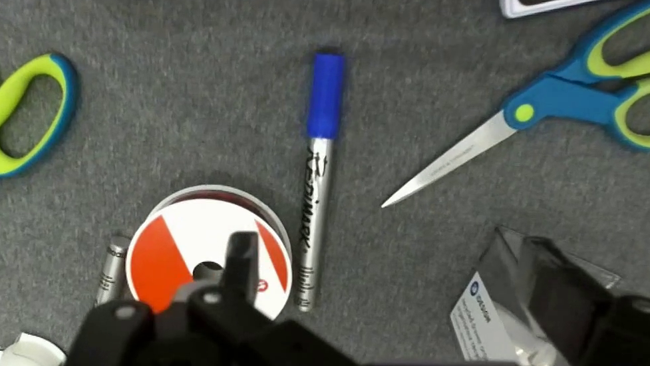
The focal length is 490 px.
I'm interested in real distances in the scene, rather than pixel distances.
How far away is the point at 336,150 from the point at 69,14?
0.537 feet

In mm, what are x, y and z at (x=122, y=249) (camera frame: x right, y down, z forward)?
(-126, 41, 297)

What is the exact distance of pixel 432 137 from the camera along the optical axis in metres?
0.29

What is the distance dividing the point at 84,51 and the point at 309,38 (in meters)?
0.12

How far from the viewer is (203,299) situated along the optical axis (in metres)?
0.11

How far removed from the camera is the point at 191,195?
0.29 meters

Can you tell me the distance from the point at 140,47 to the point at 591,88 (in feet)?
0.81

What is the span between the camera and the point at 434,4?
266mm

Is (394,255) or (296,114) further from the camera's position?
(394,255)

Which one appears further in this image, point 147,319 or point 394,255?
point 394,255

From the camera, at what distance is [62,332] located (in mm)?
329

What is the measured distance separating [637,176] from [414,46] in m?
0.16

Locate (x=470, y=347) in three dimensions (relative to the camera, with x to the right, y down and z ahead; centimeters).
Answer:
(8.7, 9.9, 29.3)

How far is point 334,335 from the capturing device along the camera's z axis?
337mm

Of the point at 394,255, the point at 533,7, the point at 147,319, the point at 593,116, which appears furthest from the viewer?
the point at 394,255

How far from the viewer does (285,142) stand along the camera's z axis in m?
0.29

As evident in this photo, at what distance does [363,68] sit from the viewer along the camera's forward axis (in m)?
0.28

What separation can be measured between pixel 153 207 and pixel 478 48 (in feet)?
0.69

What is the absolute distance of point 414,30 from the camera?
0.27 metres

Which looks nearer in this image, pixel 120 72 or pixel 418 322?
pixel 120 72

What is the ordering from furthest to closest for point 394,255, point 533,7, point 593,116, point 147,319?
point 394,255 → point 593,116 → point 533,7 → point 147,319

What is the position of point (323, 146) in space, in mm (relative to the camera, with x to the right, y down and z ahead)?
(-1, -20, 276)

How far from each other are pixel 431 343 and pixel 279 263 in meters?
0.13
